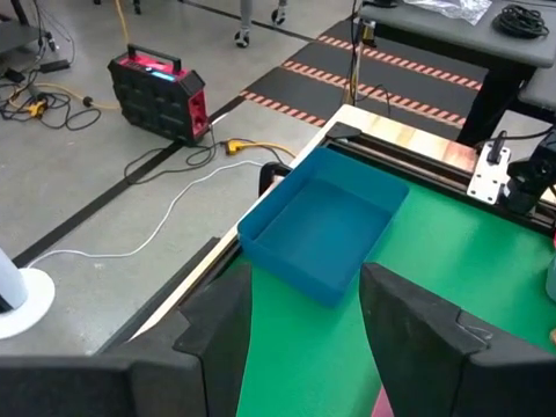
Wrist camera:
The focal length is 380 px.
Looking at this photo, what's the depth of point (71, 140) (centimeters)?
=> around 213.7 centimeters
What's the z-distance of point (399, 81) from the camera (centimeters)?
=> around 269.8 centimeters
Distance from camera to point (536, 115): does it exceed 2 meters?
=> no
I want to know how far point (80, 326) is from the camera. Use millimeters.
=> around 1396 millimeters
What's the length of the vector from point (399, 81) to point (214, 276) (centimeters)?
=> around 255.1 centimeters
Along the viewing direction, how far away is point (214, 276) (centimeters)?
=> around 56.2 centimeters
